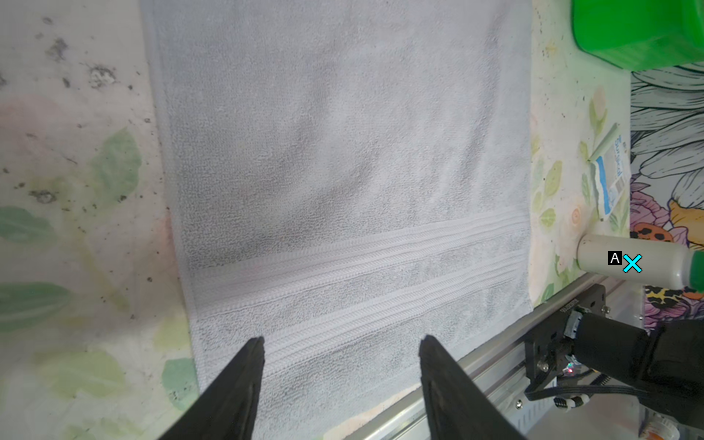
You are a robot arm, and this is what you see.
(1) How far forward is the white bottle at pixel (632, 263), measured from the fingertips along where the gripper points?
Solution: Roughly 17.6 cm.
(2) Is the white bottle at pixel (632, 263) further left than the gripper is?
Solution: No.
